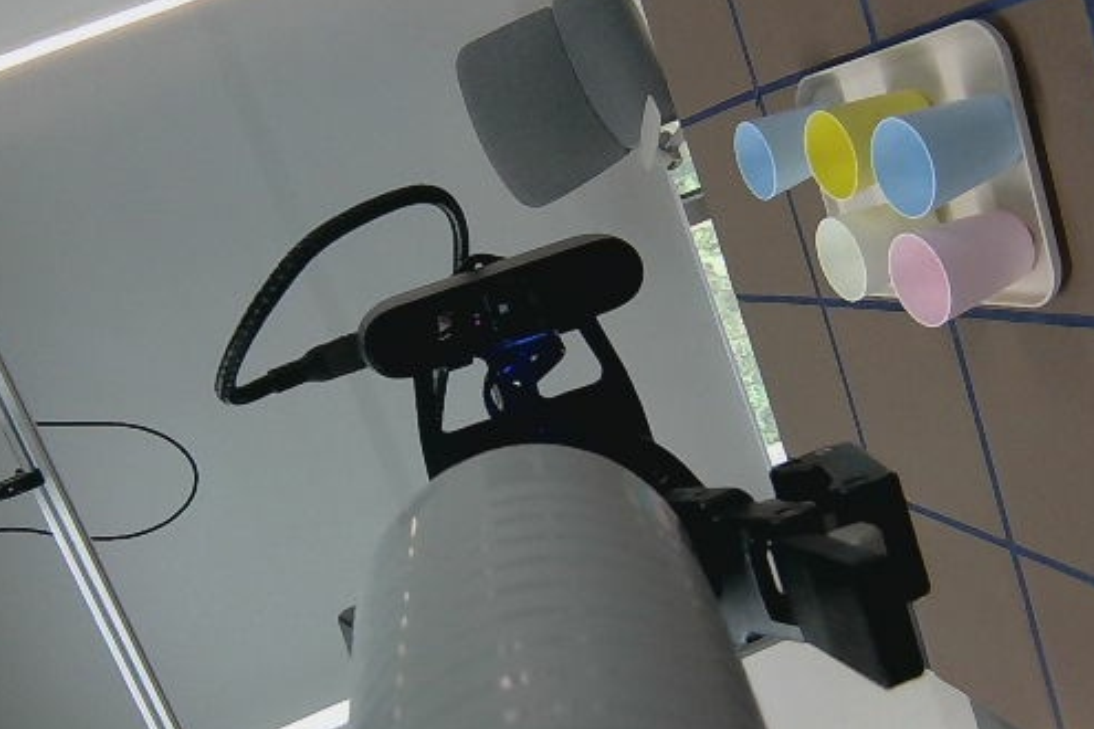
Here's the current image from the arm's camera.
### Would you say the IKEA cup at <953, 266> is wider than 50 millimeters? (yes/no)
yes

